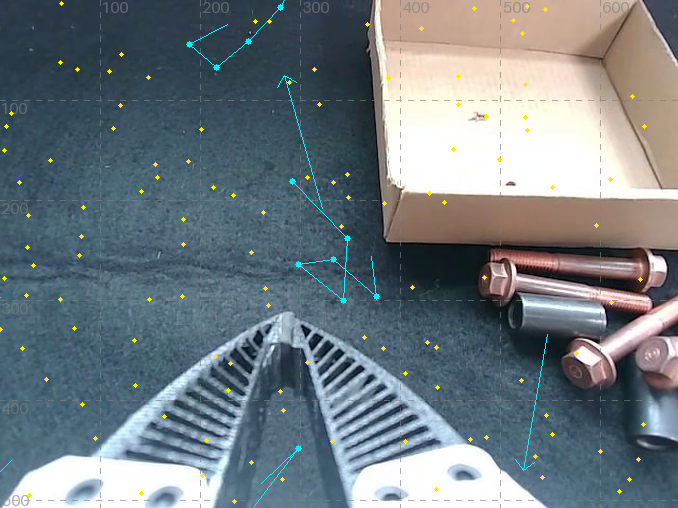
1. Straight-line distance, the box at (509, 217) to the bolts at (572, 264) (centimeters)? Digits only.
3.9
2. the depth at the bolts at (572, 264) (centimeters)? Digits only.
19.1
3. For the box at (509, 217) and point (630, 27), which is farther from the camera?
point (630, 27)
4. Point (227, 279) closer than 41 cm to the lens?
Yes.
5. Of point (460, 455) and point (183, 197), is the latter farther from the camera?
Yes.
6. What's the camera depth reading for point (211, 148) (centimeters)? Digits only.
21.3
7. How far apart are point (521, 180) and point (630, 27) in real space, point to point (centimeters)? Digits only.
12.1
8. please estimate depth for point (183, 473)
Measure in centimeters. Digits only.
7.2
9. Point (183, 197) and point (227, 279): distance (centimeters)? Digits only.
4.3
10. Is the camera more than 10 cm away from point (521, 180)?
Yes.
